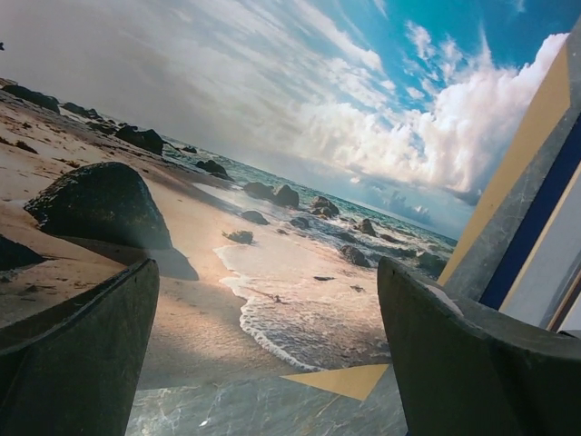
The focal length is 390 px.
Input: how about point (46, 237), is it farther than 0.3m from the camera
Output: No.
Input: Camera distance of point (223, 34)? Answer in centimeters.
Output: Roughly 13.9cm.
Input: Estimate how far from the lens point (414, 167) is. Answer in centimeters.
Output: The depth is 24.0cm.
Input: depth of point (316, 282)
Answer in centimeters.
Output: It's about 22.4cm away.
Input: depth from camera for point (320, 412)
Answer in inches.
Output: Around 11.7in.
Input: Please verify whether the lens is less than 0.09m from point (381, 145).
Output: No.
